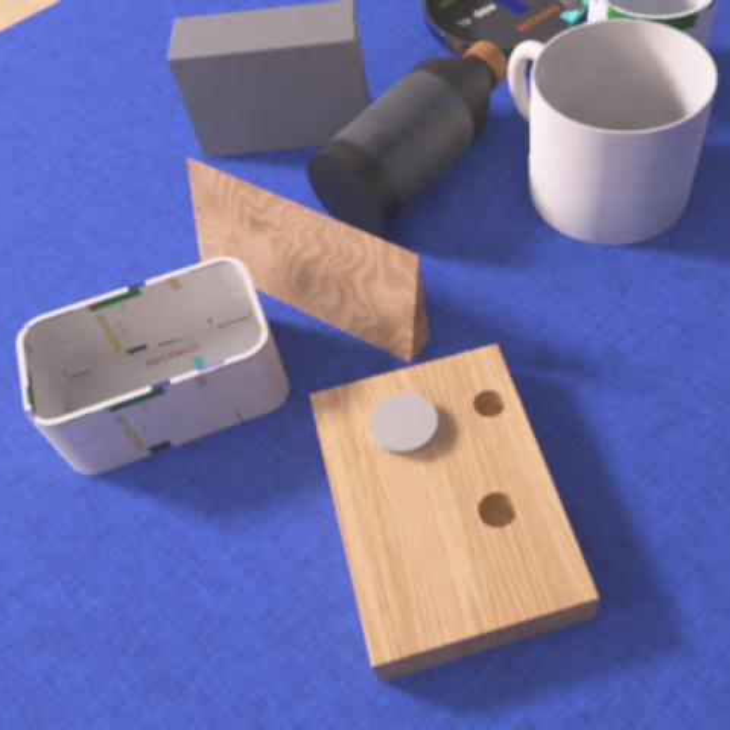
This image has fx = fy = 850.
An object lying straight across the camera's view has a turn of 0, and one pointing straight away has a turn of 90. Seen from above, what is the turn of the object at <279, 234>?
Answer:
about 35 degrees
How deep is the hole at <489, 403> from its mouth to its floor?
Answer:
about 0.013 metres
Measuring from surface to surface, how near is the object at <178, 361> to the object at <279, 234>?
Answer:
about 0.016 metres
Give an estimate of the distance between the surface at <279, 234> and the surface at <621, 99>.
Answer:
about 0.231 metres
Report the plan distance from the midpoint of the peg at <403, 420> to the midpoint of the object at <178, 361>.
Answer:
about 0.136 metres
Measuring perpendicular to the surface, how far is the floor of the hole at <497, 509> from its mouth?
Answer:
about 0.013 metres
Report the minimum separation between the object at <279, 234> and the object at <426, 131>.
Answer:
about 0.043 metres
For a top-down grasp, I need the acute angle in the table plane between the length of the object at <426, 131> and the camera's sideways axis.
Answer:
about 50 degrees
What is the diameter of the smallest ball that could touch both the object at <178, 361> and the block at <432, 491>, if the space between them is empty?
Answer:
about 0.022 metres
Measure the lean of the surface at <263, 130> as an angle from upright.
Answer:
about 0 degrees
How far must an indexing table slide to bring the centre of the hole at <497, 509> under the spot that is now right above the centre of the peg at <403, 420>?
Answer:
about 0.062 metres
